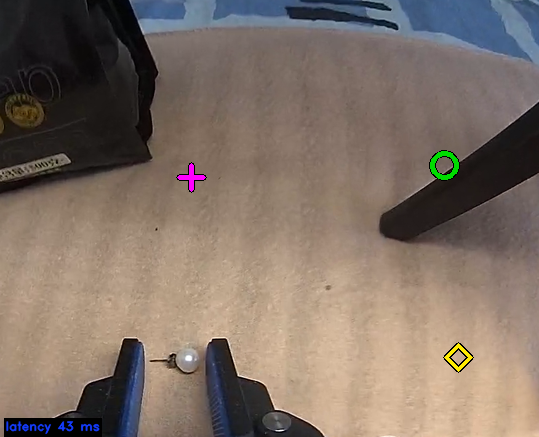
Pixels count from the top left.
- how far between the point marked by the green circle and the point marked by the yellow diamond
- I get 3.4 in.
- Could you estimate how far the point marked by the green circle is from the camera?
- Roughly 6.5 in from the viewpoint.
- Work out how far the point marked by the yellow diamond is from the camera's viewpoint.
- 4.9 in, roughly.
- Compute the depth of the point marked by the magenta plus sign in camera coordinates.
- I'd estimate 6.3 in.
